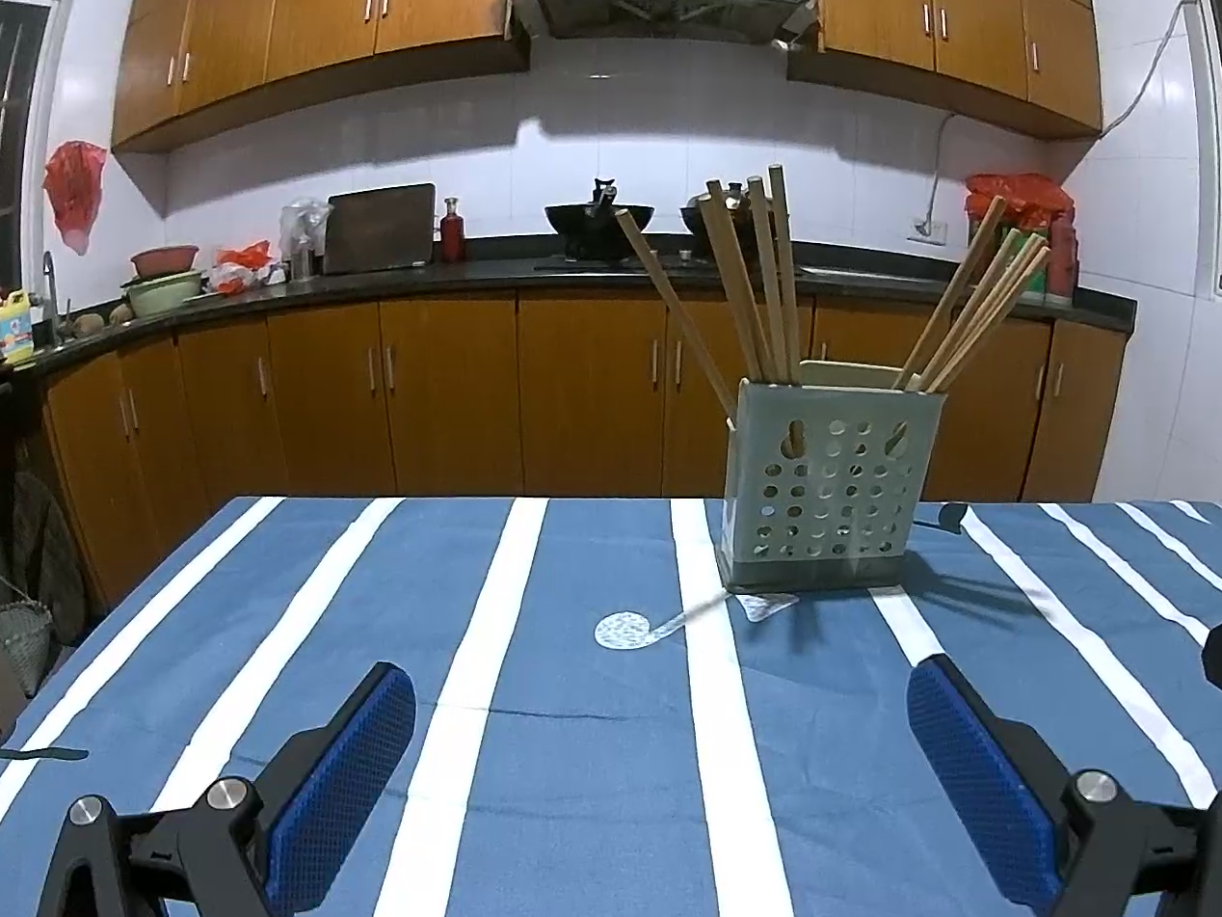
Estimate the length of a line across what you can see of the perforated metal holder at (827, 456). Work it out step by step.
Physical span ≈ 15.4 cm
Opposite edges: (819, 588), (843, 364)
Span in the image = √((843 - 819)² + (588 - 364)²) = 225 px
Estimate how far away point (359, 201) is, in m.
1.689
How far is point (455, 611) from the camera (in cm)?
35.2
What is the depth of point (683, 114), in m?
1.701
